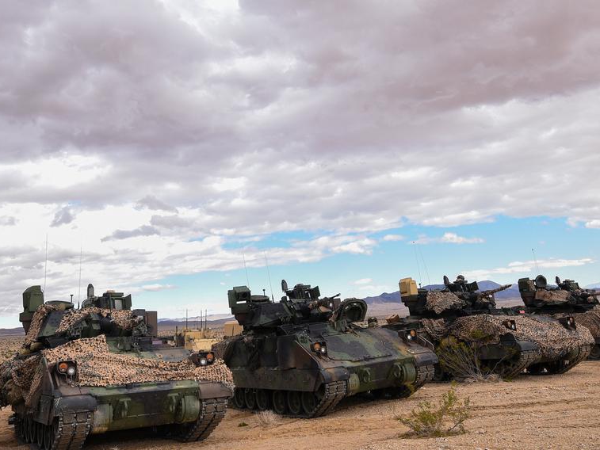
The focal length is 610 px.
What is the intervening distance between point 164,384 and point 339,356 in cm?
404

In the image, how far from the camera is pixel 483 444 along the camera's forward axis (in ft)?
26.0

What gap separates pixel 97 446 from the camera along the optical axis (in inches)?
415

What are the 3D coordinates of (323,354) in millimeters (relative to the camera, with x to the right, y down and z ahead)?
(488, 2651, 12499)

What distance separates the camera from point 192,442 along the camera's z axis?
34.8 ft

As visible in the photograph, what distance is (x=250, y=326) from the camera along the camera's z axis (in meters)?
14.6

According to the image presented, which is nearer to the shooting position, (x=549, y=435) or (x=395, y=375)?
(x=549, y=435)

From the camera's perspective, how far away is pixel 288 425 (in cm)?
1188

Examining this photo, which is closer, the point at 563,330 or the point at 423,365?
the point at 423,365

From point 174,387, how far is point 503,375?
9742 millimetres

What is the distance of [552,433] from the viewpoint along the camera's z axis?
27.4 ft

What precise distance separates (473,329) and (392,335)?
3342mm

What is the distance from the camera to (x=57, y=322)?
37.0ft

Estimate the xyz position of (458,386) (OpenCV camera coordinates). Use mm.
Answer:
(4007, 4080, 15376)

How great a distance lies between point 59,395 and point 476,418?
6.67m

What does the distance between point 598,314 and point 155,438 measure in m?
16.4

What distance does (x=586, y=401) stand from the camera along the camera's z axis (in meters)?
11.3

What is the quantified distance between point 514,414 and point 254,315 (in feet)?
20.9

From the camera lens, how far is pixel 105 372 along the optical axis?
9701mm

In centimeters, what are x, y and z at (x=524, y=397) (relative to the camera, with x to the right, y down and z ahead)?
(459, 353, 1241)

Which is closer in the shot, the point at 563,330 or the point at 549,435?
the point at 549,435

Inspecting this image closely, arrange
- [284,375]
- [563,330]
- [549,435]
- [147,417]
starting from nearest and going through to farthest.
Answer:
1. [549,435]
2. [147,417]
3. [284,375]
4. [563,330]

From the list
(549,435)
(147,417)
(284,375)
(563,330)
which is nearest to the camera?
(549,435)
